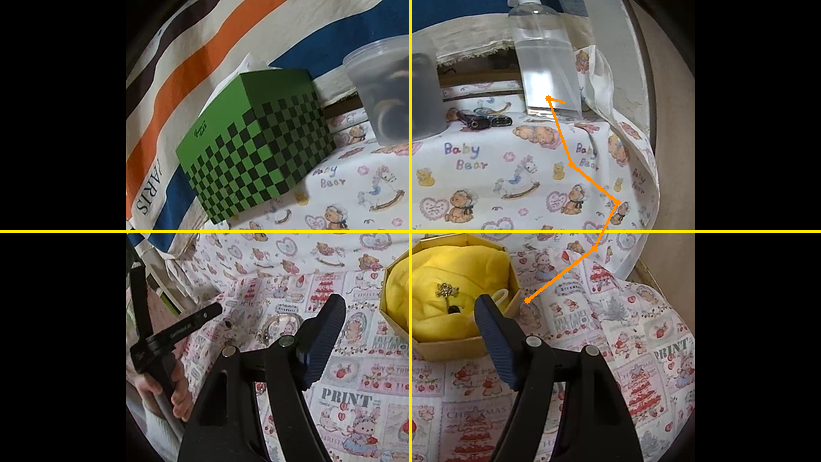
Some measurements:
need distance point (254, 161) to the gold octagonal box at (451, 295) Approx. 23 cm.
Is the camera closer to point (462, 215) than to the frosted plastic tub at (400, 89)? No.
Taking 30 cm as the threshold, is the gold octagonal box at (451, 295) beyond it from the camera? No.
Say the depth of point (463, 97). Approx. 23 cm.
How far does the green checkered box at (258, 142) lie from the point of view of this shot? Approx. 15 cm.
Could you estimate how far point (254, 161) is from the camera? Approx. 16 cm.
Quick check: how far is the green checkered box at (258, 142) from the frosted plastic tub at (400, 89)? Approx. 14 cm.
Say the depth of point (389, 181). Approx. 20 cm.
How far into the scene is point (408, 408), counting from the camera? Approx. 13 cm.
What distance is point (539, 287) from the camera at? Approx. 19 cm.
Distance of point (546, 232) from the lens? Approx. 21 cm.
